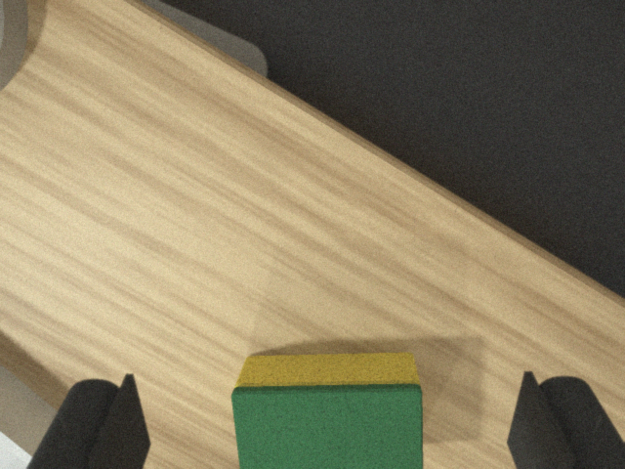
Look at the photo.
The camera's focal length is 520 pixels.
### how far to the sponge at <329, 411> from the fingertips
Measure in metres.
My estimate: 0.125 m.

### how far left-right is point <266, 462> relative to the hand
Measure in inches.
About 1.0 in left, I think.

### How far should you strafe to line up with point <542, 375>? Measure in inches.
It comes to 4.4 in right.

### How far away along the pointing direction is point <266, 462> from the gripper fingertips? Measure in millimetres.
78 mm from the fingertips.

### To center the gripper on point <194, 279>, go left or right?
Left for point <194, 279>.

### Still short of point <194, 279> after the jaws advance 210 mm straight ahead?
no

